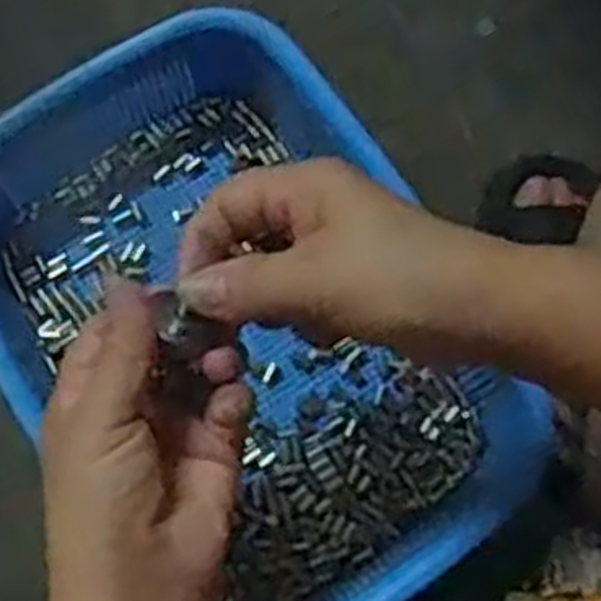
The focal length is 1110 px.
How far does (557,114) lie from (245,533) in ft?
1.58

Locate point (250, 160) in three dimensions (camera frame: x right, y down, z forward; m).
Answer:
(-0.028, -0.077, 0.604)

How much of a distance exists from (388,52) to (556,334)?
1.897 feet

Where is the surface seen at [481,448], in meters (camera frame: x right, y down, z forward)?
(0.090, 0.073, 0.573)

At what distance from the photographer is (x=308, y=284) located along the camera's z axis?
412 mm

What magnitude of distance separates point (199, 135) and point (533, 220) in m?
0.34

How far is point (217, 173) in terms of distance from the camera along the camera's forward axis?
60.1cm

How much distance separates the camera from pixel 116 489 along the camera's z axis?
0.40 m

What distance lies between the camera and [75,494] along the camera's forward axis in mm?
404

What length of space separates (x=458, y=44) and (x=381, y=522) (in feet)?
1.60

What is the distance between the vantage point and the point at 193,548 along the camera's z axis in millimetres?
413

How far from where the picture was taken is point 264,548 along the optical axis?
558 mm

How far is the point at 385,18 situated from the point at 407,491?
0.50 metres

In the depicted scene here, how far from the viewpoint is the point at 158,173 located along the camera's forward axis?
0.60 metres

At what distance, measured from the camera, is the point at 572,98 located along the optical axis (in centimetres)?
88.2

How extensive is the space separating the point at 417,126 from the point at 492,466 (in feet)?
1.47

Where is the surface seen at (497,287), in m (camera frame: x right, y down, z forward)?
(0.071, -0.005, 0.407)

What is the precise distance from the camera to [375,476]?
572mm
